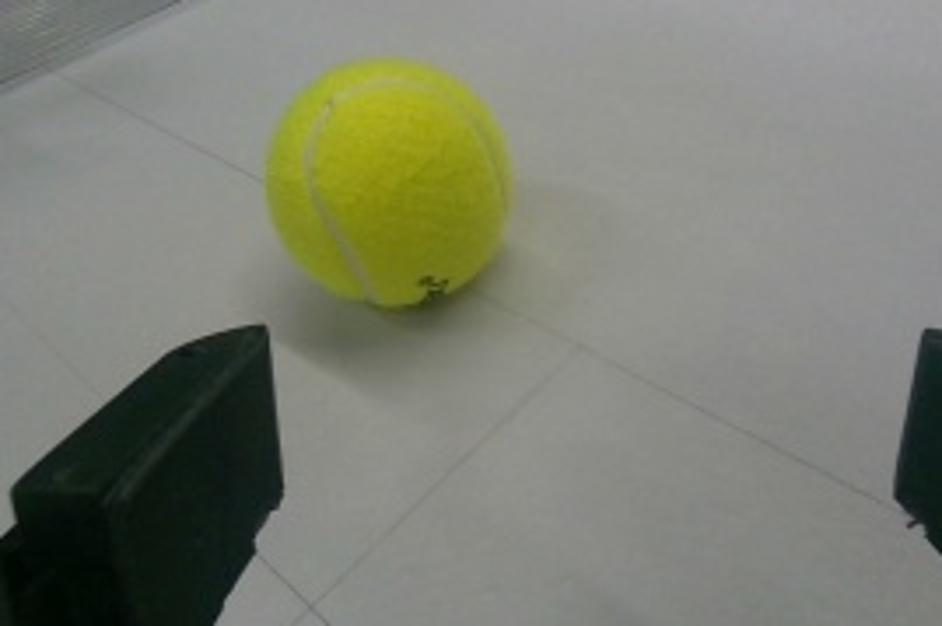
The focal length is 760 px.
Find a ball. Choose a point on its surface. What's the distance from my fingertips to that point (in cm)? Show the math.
Where the fingertips would meet: pixel (577, 372), depth ~ 11.2 cm
Ball: pixel (390, 176), depth ~ 18.2 cm
Forward = object depth - fingertip depth = 18.2 - 11.2 = 7.0 cm
Right of the fingertips ~ -3.9 cm
Down from the fingertips ~ -4.3 cm
Total distance = sqrt(forward**2 + right**2 + down**2) = sqrt(7.0**2 + (-3.9)**2 + (-4.3)**2) = 9.1 cm
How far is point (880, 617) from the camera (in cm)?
14.7
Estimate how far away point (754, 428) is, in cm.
18.2
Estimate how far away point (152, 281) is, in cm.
25.2
